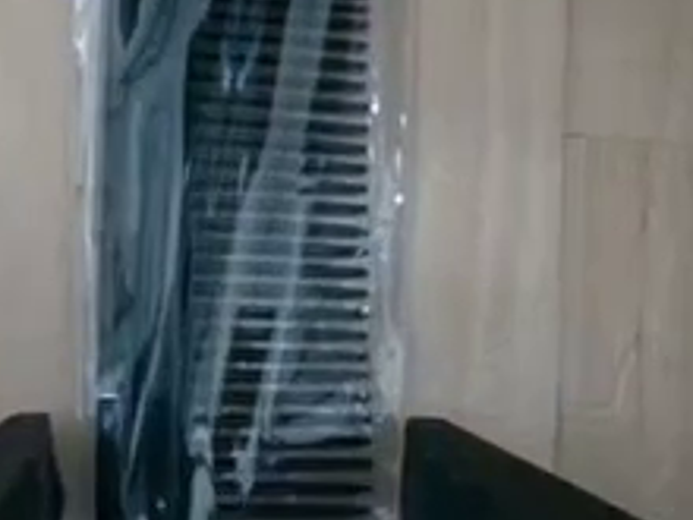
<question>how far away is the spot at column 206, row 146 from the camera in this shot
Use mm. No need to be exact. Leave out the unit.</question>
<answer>98</answer>
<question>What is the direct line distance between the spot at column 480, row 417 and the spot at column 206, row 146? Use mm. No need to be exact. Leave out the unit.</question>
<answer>41</answer>
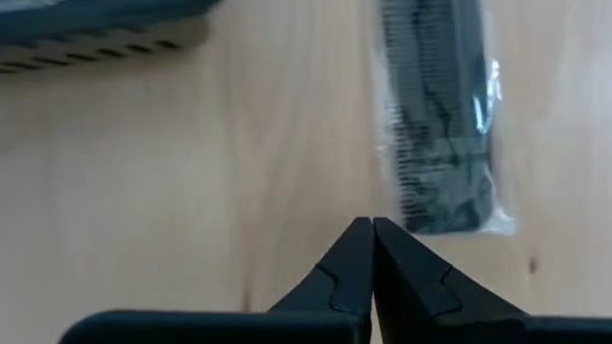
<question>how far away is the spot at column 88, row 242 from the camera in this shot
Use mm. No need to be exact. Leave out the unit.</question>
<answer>114</answer>
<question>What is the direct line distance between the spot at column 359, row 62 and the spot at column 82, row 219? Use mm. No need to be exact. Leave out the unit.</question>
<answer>91</answer>
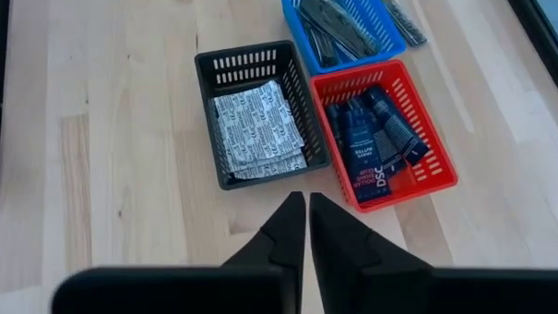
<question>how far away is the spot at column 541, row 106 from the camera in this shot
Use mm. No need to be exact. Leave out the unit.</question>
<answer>400</answer>
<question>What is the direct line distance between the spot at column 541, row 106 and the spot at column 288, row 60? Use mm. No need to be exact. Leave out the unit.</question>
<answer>354</answer>
